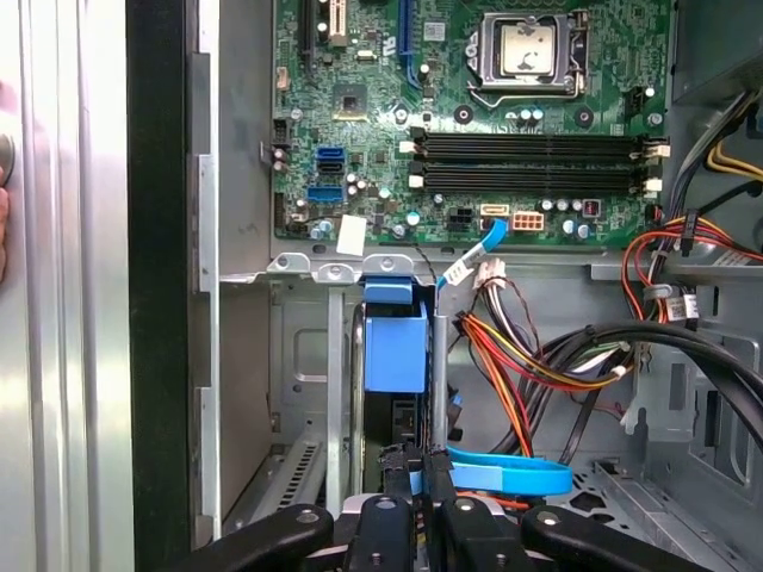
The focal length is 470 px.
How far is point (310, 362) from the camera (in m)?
0.328
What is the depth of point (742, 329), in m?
0.228
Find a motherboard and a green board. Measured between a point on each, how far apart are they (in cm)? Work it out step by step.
Motherboard: pixel (433, 119), depth ≈ 30.1 cm
Green board: pixel (628, 30), depth ≈ 29.4 cm
Offset in the image plane ≈ 13.5 cm
Depth offset = 30.1 - 29.4 = 0.7 cm
Straight-line distance = √(offset in the image plane² + depth offset²) = √(13.5² + 0.7²) = 13.5 cm
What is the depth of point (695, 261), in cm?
26.5
